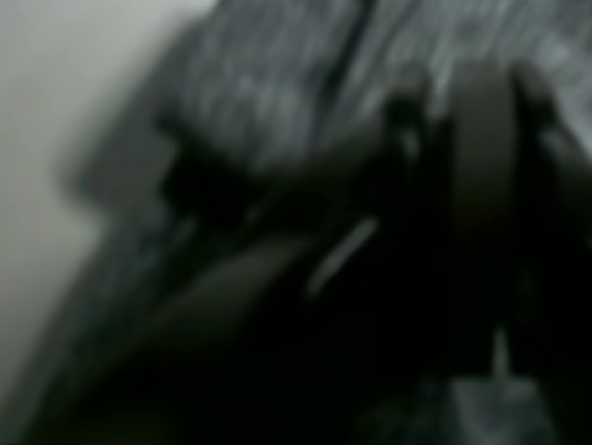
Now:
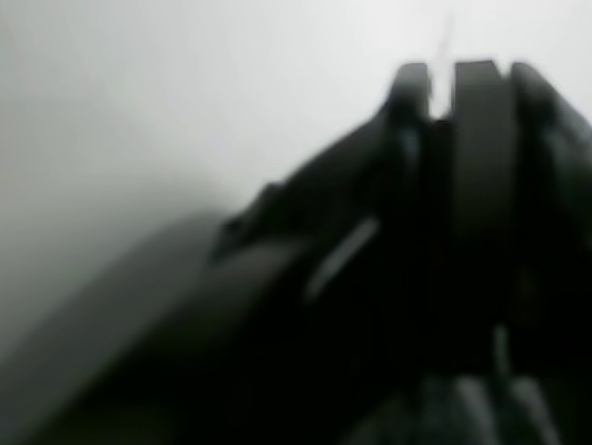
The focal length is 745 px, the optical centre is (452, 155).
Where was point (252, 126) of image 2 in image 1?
out of view
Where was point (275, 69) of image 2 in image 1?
out of view
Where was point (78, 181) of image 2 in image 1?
out of view
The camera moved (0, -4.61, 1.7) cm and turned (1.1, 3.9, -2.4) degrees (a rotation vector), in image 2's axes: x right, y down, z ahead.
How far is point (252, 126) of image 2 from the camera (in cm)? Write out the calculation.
Same point in image 1: out of view, so can't triangulate
Depth by eye ≈ 14.6 cm
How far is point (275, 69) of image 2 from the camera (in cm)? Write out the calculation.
Same point in image 1: out of view, so can't triangulate
Depth by eye ≈ 15.0 cm
